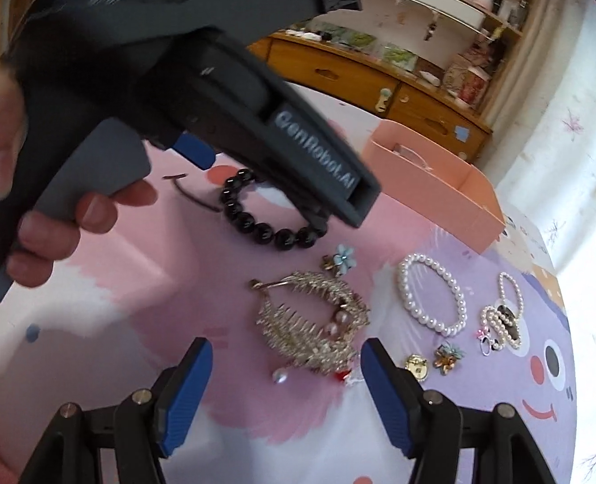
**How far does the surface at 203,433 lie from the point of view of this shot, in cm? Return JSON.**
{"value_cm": 10.3}

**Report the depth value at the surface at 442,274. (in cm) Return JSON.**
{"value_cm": 21.8}

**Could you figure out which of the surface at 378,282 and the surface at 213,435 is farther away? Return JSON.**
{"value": "surface at 378,282"}

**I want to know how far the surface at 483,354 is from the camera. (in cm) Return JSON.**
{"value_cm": 17.3}

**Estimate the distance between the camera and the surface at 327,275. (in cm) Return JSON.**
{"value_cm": 18.9}

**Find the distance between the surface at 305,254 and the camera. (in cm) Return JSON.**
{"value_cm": 19.6}

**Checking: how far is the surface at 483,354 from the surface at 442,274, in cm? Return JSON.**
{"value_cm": 8.0}

